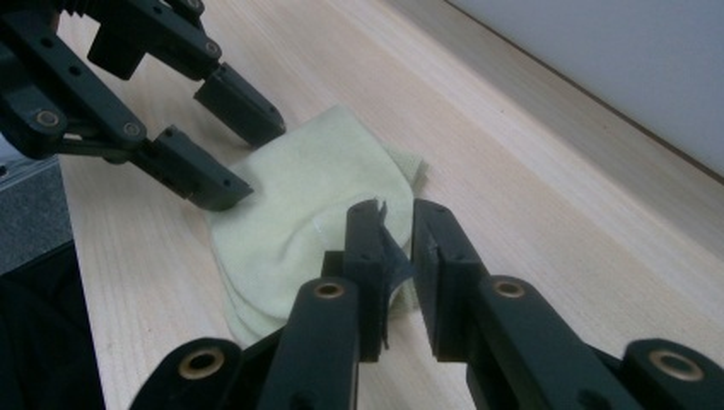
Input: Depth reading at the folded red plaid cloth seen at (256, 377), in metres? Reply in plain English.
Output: The camera can't see the folded red plaid cloth from here.
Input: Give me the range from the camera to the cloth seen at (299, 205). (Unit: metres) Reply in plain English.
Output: Estimated at 0.158 m.
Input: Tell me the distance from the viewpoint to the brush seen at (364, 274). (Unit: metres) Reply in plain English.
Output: I can't find the brush in this picture.
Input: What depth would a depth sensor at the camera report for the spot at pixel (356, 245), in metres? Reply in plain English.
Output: I'd estimate 0.077 m.
